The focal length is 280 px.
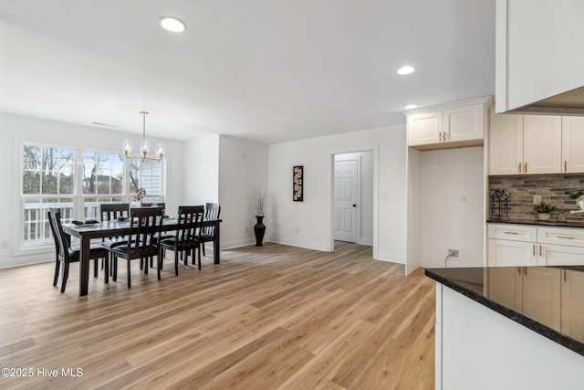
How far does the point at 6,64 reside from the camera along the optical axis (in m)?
2.70

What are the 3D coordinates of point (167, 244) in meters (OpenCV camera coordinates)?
(-1.93, 0.76, 4.31)

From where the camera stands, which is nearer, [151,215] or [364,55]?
[364,55]

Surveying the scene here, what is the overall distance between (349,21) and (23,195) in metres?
5.62

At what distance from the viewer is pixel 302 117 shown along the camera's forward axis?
14.9 ft

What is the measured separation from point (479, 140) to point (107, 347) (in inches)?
177

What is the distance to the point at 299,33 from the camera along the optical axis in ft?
7.08

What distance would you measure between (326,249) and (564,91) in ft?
17.4

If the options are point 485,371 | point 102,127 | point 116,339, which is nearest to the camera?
point 485,371

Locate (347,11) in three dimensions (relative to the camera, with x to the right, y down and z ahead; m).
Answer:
(0.38, -1.25, 1.90)

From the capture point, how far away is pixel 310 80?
3.08 meters

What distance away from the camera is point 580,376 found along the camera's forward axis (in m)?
0.71

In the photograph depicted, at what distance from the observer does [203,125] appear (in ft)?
16.7

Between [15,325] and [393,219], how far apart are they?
16.4 ft

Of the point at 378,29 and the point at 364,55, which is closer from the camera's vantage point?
the point at 378,29

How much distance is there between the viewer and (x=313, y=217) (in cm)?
616

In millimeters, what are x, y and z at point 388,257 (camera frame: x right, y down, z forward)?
(1738, 1120, 5031)

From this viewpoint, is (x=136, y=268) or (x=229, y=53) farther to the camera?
(x=136, y=268)

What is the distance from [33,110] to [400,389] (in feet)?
18.8

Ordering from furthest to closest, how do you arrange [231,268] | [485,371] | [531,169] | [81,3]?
[231,268]
[531,169]
[81,3]
[485,371]

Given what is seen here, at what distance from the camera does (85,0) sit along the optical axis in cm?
181

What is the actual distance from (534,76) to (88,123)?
6.07 metres

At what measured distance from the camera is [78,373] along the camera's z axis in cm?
191
